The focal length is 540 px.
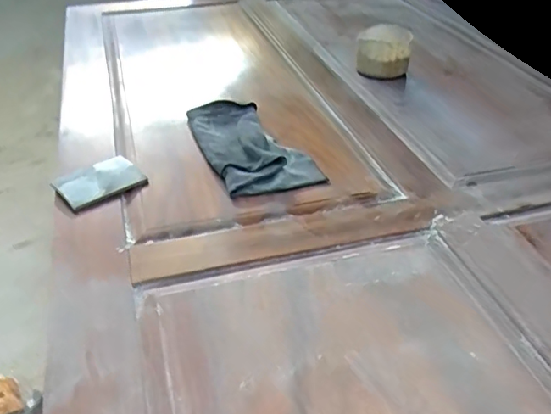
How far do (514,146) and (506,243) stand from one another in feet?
0.762

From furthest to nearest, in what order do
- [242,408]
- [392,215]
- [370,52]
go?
[370,52]
[392,215]
[242,408]

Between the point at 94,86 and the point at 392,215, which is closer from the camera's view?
the point at 392,215

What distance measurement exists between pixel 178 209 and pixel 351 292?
23.0 cm

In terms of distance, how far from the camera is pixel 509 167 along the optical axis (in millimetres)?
712

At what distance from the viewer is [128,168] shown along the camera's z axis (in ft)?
2.268

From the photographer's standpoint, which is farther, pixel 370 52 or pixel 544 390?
pixel 370 52

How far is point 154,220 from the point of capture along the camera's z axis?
616 mm

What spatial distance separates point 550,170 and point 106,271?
0.572 m

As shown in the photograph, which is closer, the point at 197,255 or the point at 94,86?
the point at 197,255

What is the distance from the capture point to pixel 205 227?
2.002 ft

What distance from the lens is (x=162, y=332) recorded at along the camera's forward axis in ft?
1.603

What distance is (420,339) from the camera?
0.476 metres

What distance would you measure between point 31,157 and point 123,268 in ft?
3.391

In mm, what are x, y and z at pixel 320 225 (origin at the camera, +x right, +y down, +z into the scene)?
(51, 21, 616)

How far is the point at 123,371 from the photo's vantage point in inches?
17.89

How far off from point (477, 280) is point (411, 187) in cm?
16.7

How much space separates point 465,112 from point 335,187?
0.320m

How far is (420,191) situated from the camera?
66.4cm

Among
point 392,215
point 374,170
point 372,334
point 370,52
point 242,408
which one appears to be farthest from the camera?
point 370,52

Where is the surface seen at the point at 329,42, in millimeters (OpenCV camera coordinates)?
(109, -333, 1092)

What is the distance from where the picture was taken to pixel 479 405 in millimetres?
428

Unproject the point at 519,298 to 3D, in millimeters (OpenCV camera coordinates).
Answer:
(236, 88, 522)
